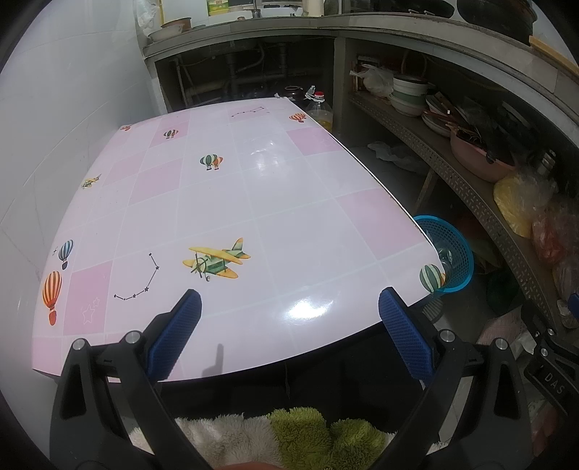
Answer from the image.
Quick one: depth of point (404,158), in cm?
104.2
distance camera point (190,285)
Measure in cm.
19.5
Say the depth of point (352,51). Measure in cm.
77.4
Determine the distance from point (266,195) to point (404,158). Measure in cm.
106.0
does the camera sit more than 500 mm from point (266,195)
no
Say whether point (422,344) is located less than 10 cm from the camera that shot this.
yes
